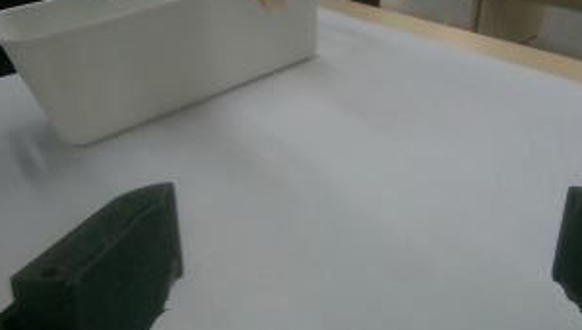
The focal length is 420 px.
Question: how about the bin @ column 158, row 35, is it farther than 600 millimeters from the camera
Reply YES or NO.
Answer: NO

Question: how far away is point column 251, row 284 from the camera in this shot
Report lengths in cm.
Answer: Somewhere near 23.3 centimeters.

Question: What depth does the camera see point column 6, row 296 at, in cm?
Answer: About 24.8 centimeters.

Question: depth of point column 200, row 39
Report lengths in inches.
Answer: The camera is 14.7 inches from point column 200, row 39.

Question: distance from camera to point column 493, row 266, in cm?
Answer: 22.0 centimeters, roughly.

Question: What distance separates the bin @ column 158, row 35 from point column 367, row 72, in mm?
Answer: roughly 196 millimeters

